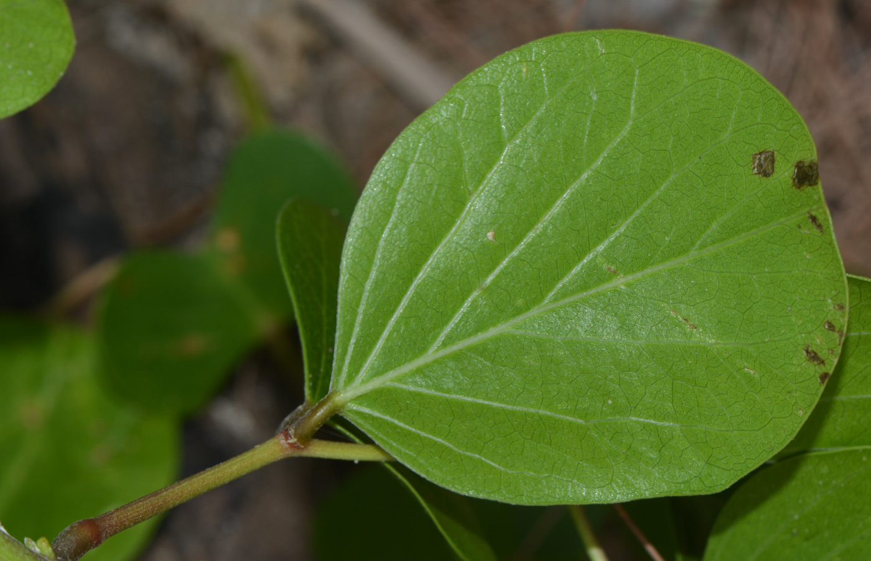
What's the camera's distance to the small green leaflet at <592, 278>? A rough figure will do.
=> About 12 centimetres.
Estimate the small green leaflet at <592, 278>'s real width, not how big it looks in the image. A rough figure will do.
=> My estimate is 6 centimetres.
